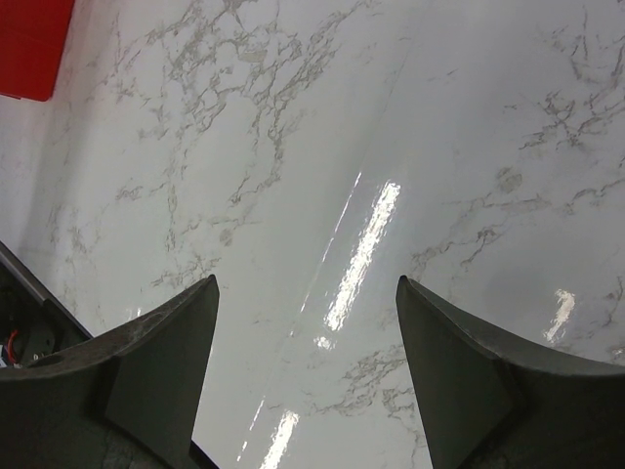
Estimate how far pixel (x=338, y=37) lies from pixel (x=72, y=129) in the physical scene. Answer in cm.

30.3 centimetres

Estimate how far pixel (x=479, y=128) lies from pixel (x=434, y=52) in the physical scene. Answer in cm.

5.2 centimetres

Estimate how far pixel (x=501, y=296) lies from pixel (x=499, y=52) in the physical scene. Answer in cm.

12.8 centimetres

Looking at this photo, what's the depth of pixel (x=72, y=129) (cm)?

39.1 centimetres

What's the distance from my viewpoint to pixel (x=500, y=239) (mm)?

200 millimetres

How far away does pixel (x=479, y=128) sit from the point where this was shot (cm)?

20.4 centimetres

